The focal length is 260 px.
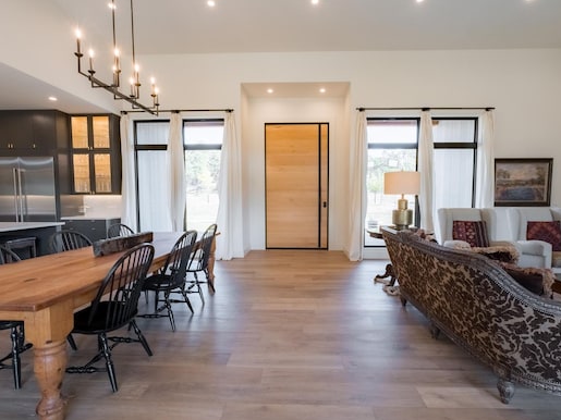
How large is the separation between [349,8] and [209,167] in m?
3.64

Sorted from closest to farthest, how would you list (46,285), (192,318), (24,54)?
(46,285)
(192,318)
(24,54)

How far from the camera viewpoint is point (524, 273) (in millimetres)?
1392

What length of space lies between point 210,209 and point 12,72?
3.32m

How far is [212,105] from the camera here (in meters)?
5.24

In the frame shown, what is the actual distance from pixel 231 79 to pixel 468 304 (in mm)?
5194

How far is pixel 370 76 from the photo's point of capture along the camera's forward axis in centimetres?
494

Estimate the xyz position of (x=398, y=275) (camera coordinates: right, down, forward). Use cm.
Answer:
(127, 71, 276)

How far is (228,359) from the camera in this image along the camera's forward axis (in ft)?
6.75

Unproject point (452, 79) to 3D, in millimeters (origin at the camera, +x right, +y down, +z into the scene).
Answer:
(3236, -2434, 4794)

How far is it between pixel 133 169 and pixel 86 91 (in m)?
1.44

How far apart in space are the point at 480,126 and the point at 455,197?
1.38m

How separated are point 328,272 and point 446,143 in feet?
11.2

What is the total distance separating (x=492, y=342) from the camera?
1483 millimetres

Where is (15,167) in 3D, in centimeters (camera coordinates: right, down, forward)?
(-467, -76, 502)

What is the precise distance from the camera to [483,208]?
4.36 meters

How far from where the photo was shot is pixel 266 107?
19.2ft

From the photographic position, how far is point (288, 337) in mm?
2334

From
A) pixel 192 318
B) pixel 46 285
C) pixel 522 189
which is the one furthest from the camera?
pixel 522 189

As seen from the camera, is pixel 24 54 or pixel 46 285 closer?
pixel 46 285

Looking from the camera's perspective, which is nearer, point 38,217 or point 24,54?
point 24,54

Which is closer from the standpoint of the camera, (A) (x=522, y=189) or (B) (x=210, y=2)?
(B) (x=210, y=2)

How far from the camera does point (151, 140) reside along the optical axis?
552 cm
